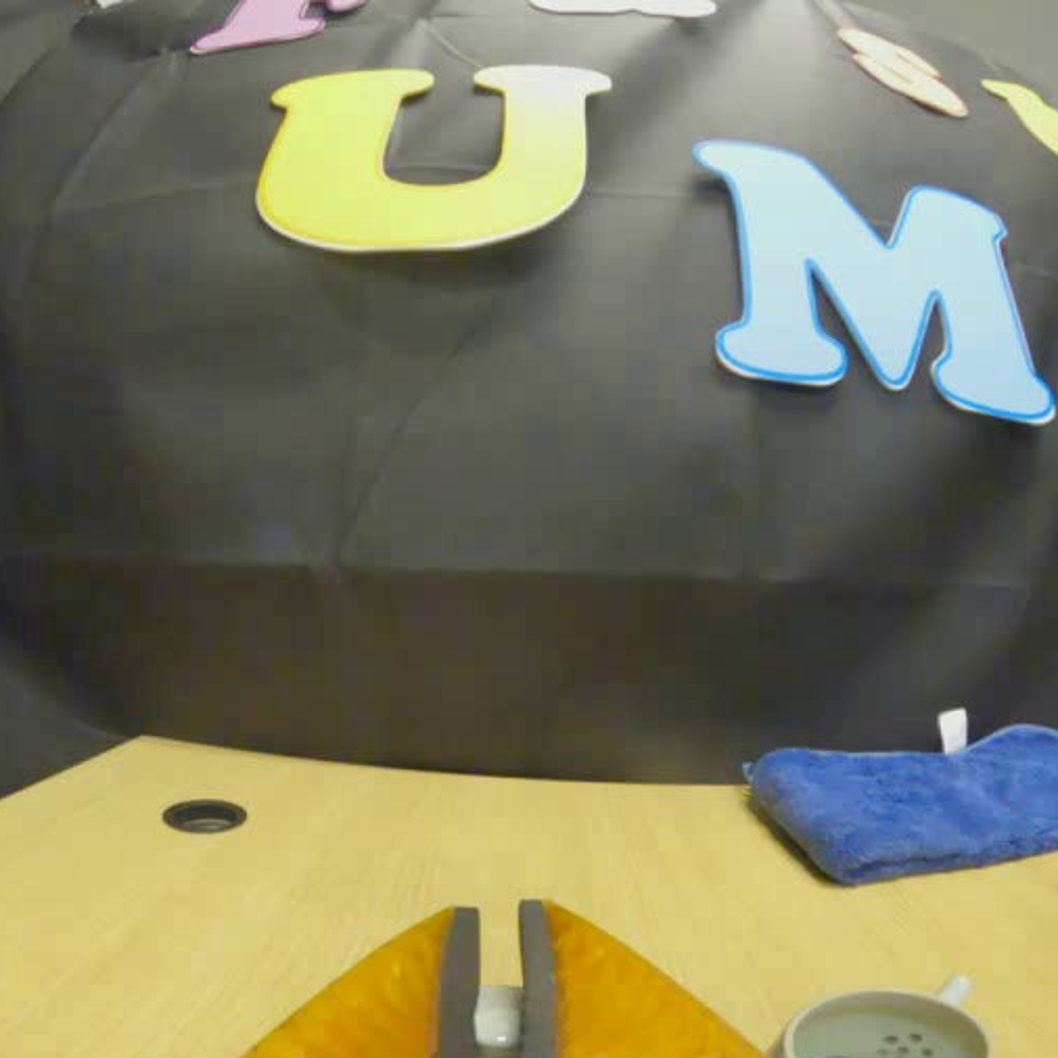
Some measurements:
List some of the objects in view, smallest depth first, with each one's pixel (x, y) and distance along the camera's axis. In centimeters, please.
- blue letter: [941, 251]; 46.5 cm
- yellow letter: [323, 182]; 48.1 cm

